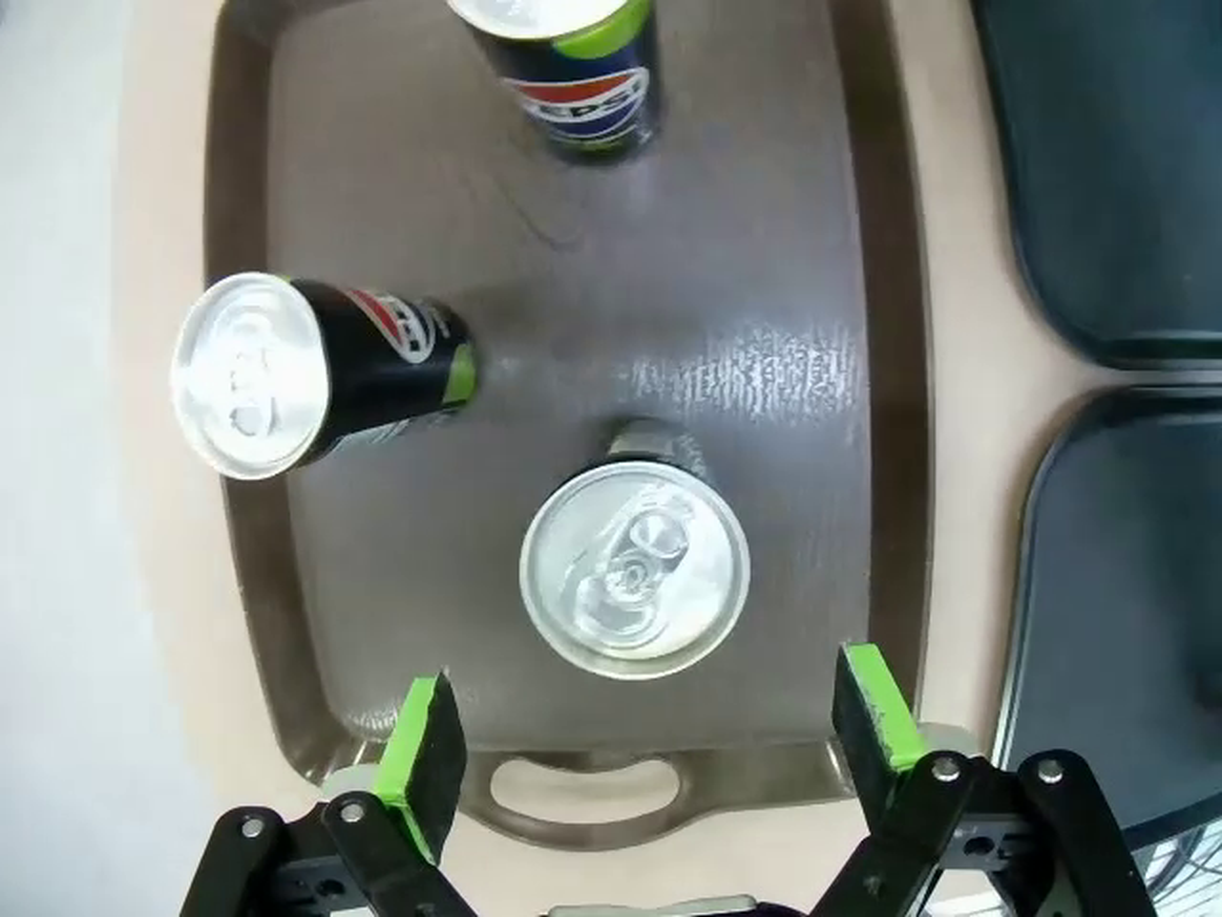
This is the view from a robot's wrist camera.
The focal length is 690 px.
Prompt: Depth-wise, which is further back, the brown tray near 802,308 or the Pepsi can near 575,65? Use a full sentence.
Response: Of the brown tray near 802,308 and the Pepsi can near 575,65, the camera is farther from the brown tray.

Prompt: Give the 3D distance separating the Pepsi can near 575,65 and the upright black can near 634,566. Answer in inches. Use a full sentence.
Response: The Pepsi can near 575,65 and the upright black can near 634,566 sit about 4.9 in from each other.

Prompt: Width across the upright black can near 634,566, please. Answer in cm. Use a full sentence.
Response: The width across the upright black can near 634,566 works out to 5.2 cm.

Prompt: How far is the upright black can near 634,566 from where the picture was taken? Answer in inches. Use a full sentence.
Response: The distance from the camera to the upright black can near 634,566 is 6.0 in.

